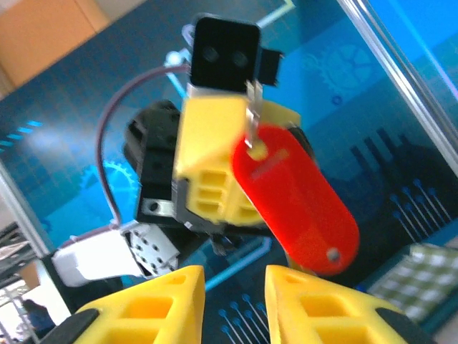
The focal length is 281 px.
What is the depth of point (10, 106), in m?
0.747
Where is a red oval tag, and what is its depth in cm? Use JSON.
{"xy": [296, 201], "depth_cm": 9.2}
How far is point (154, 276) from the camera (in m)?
0.280
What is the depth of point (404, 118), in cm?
73.6
